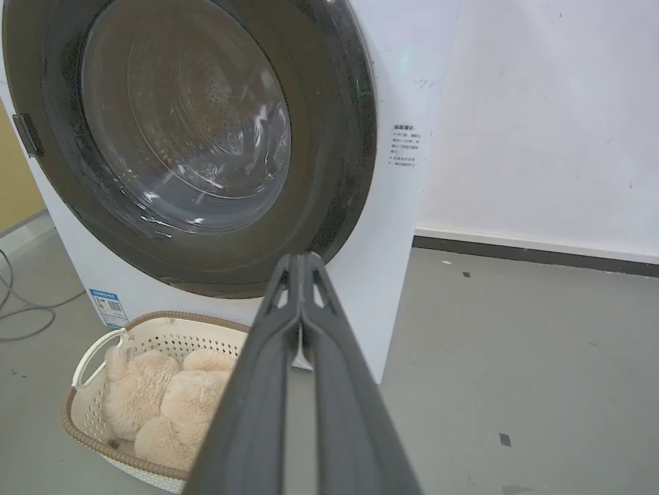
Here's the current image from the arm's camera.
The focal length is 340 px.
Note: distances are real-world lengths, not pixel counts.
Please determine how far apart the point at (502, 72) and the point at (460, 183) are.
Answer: About 0.265 m, straight-line.
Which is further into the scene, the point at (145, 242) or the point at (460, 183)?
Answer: It's the point at (460, 183).
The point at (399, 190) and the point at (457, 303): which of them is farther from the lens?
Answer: Looks like the point at (457, 303).
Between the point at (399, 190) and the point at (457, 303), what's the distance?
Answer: Somewhere around 0.551 m.
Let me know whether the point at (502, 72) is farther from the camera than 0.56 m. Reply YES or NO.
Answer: YES
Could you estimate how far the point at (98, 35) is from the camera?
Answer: Approximately 0.372 m.
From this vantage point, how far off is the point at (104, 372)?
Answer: About 0.504 m from the camera.
